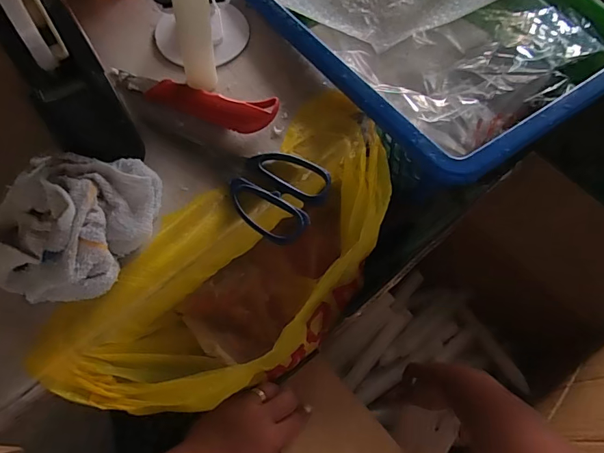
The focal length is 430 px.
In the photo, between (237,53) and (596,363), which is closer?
(237,53)

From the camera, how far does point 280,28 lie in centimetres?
44.0

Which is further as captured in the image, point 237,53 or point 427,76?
point 427,76

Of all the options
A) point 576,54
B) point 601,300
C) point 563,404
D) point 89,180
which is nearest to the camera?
point 89,180

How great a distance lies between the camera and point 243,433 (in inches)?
14.70

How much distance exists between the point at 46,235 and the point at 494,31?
52.5 centimetres

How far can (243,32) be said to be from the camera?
0.443m

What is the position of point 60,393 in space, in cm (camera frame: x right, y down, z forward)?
(-18.1, 12.5, 31.7)

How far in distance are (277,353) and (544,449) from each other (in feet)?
0.787

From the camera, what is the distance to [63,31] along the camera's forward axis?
0.330 meters

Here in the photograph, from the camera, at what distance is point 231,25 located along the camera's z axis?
0.442 m

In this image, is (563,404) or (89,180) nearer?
(89,180)

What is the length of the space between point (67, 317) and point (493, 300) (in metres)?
0.732

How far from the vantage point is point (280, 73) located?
430mm

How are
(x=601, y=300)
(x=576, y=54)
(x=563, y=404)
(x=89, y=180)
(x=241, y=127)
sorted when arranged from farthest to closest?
(x=601, y=300)
(x=563, y=404)
(x=576, y=54)
(x=241, y=127)
(x=89, y=180)

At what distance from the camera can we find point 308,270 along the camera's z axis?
1.573 ft

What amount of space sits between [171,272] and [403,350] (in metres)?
0.474

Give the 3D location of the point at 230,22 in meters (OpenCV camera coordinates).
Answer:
(-0.075, -0.213, 0.444)

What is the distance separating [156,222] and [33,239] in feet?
0.292

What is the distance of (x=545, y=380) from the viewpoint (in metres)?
0.728

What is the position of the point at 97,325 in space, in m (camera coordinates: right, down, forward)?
(-0.157, 0.076, 0.325)

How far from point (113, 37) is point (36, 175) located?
7.80 inches

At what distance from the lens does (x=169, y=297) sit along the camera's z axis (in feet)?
1.179
